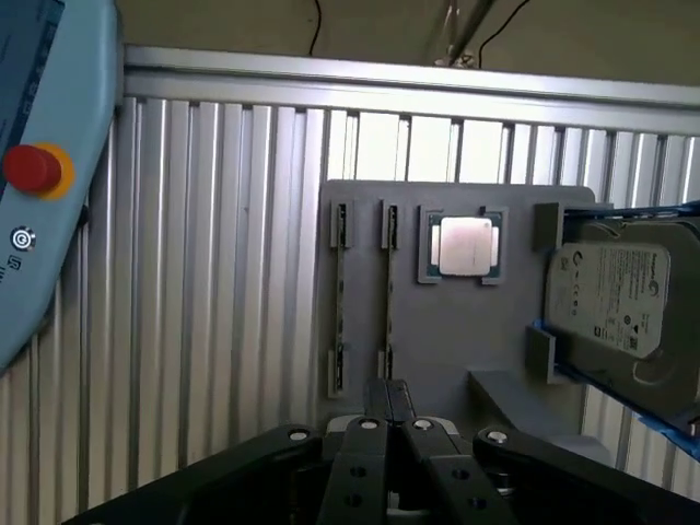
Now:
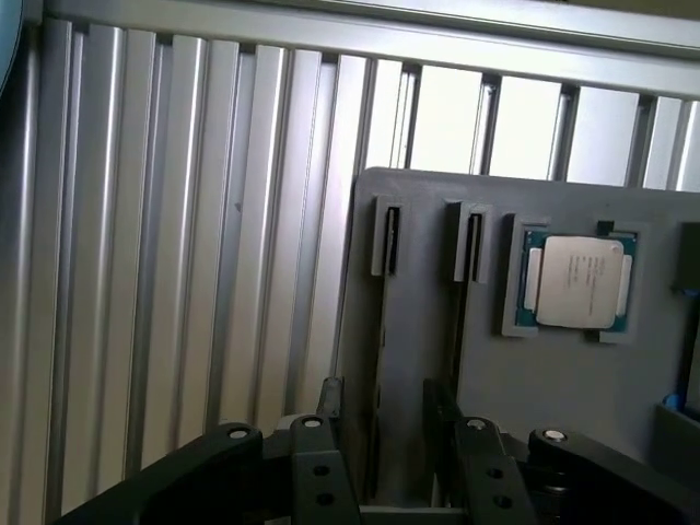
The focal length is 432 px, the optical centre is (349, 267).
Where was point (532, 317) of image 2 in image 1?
[437, 270]
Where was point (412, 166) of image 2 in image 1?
[357, 177]
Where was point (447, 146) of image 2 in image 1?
[379, 163]
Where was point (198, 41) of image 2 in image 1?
[215, 105]
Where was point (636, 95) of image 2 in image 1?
[500, 124]
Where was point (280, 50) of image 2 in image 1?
[268, 108]
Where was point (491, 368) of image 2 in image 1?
[416, 305]
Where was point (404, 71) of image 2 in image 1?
[349, 116]
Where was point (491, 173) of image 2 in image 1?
[408, 178]
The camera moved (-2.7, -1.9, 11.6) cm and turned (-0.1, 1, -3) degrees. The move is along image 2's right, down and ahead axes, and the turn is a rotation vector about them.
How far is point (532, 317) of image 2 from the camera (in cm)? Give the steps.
Same point in image 1: (437, 270)
Lens distortion: small
Without the rotation = (437, 270) rotated by (0.1, -1, 3) degrees = (429, 274)
Shift in x = 429 − 532 = -103 px
Pixels from centre = 429 − 349 = 80 px
Depth = (focal length × move right − pixels from centre × move ahead) ÷ shift = (432 × (-2.7) − 80 × 11.6) ÷ (-103) = (-1166.4 − 928) ÷ (-103) = -2094.4 ÷ (-103) = 20.3 cm
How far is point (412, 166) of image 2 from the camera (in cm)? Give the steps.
Same point in image 1: (357, 177)
Lens distortion: small
Without the rotation = (357, 177) rotated by (0.1, -1, 3) degrees = (354, 177)
Shift in x = 354 − 412 = -58 px
Pixels from centre = 354 − 349 = 5 px
Depth = (focal length × move right − pixels from centre × move ahead) ÷ shift = (432 × (-2.7) − 5 × 11.6) ÷ (-58) = (-1166.4 − 58) ÷ (-58) = -1224.4 ÷ (-58) = 21.1 cm
